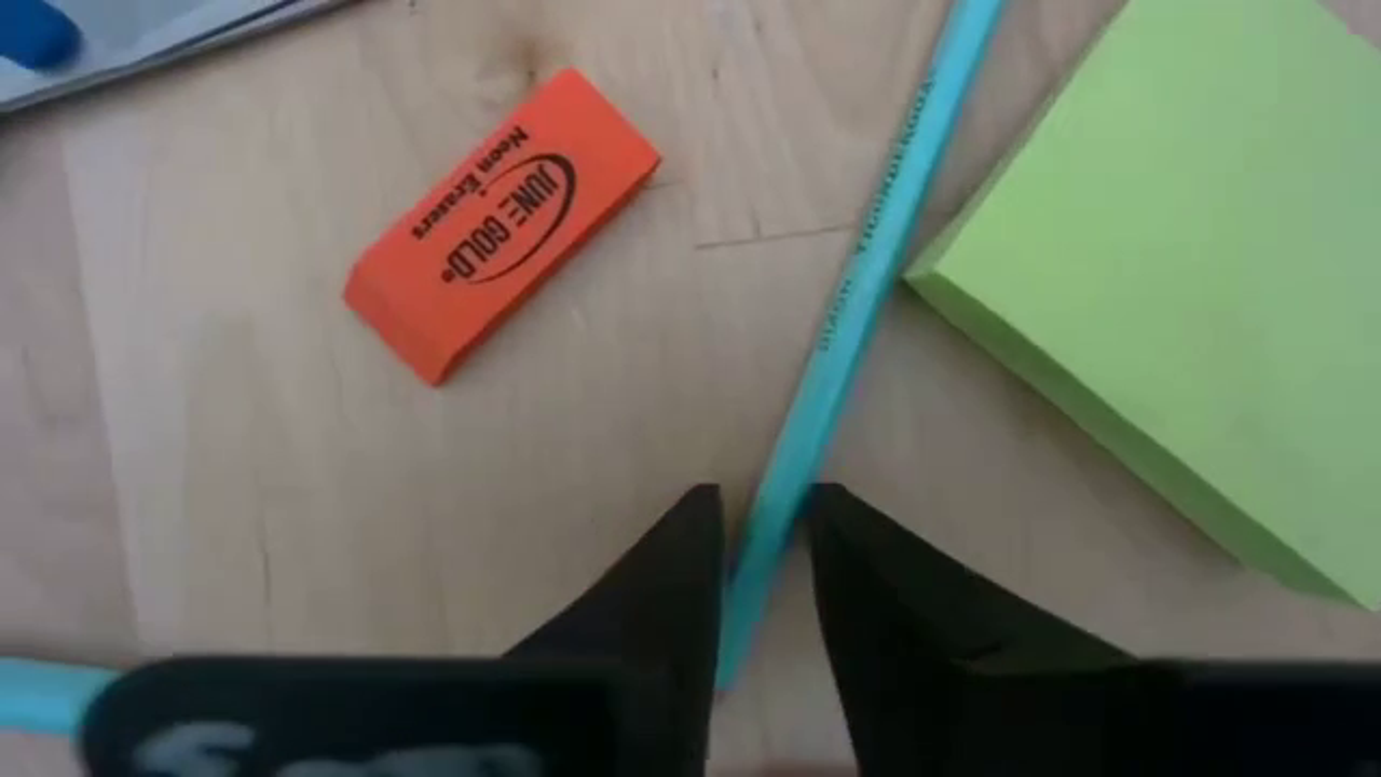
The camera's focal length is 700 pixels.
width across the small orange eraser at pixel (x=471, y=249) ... 1.9 cm
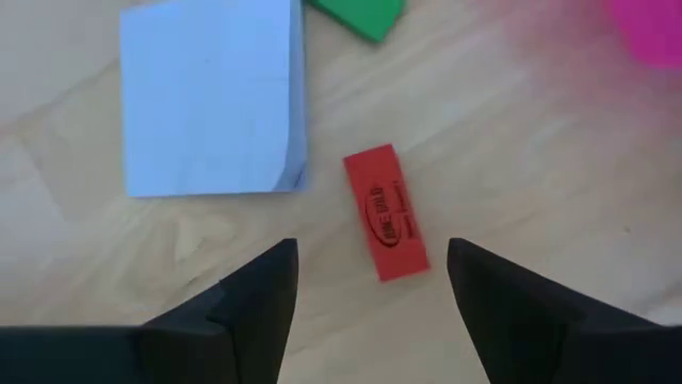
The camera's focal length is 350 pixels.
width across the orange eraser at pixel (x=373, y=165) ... 1.9 cm
